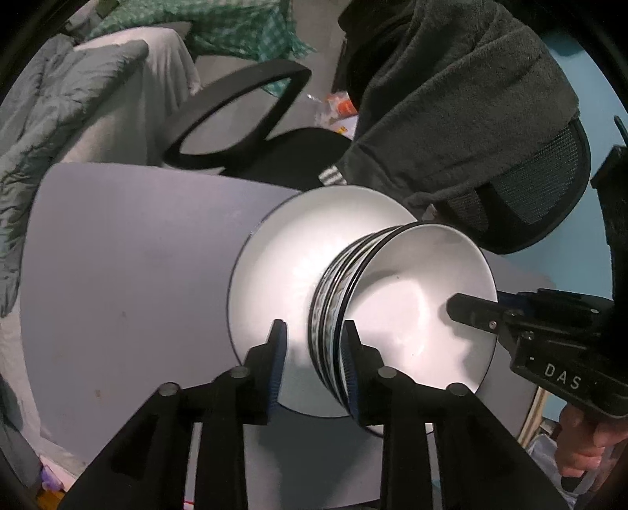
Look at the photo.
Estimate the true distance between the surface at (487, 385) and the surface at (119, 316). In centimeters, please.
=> Just about 46.7 cm.
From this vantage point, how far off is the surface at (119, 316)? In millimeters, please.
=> About 158 mm.
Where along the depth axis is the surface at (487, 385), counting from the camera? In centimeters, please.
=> I'd say 25.9 cm.
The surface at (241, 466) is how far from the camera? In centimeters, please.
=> The depth is 4.3 cm.
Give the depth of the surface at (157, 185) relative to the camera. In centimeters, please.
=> 17.3 cm from the camera.
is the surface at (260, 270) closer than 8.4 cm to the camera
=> no
